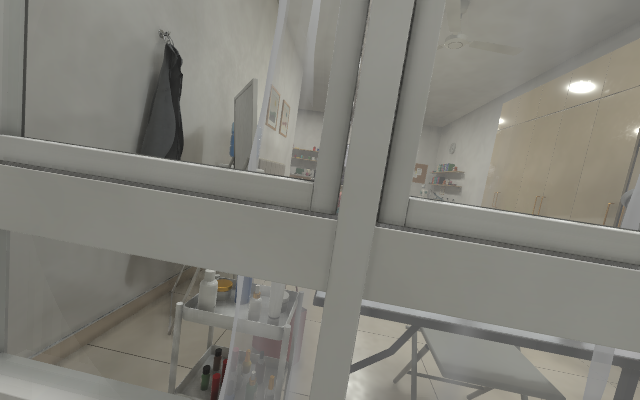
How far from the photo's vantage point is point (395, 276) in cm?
29.5

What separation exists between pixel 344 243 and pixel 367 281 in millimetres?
53

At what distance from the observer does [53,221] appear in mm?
338

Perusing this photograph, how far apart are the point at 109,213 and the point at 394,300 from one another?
0.38 meters

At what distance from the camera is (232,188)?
0.32m

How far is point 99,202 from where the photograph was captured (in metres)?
0.33

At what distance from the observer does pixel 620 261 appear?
278 millimetres

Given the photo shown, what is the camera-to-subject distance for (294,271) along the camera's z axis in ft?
1.01

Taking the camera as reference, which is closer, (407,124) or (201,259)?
(407,124)

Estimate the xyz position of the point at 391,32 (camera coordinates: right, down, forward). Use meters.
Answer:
(0.077, -0.179, 0.271)

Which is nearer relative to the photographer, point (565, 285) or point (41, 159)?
point (565, 285)

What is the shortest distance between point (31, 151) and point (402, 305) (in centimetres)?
52.6

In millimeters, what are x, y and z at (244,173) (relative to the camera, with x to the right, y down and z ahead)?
(-94, -33, 315)

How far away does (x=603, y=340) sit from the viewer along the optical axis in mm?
277

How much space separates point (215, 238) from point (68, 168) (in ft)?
0.75

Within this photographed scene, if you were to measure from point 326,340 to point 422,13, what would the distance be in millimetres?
391

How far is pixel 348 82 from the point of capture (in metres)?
0.29

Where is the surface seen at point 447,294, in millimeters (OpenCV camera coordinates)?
(146, 108, 291)

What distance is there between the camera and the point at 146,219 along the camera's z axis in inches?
12.72

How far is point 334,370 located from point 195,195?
0.28 metres

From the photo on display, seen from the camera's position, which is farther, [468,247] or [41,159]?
[41,159]
